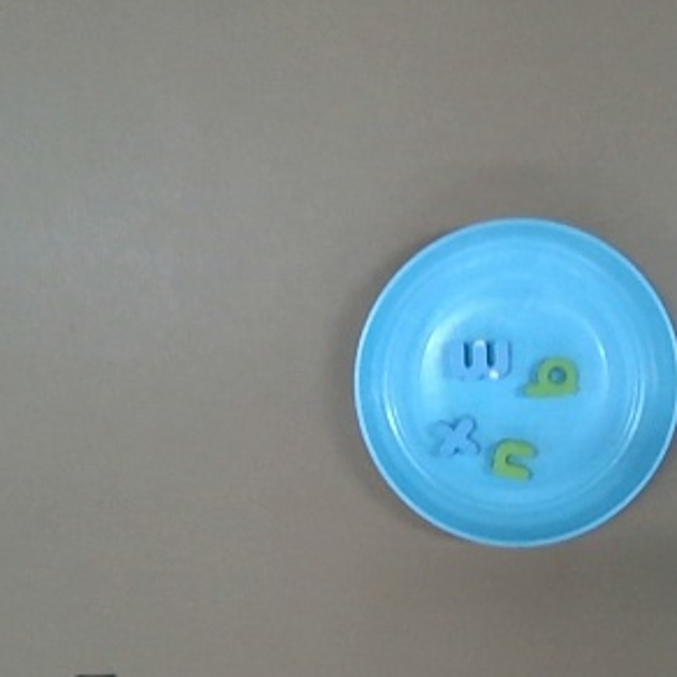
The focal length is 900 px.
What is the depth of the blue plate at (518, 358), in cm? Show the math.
Real span ≈ 19.9 cm
Edge pixels: (518, 221), (518, 546)
Span in the image = 546 − 221 = 325 px
Distance from the camera = focal length × real span ÷ span in the image = 900 × 19.9 ÷ 325 = 55.1 cm
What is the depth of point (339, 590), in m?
0.58
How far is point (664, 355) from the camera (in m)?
0.55
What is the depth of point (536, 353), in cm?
56.7
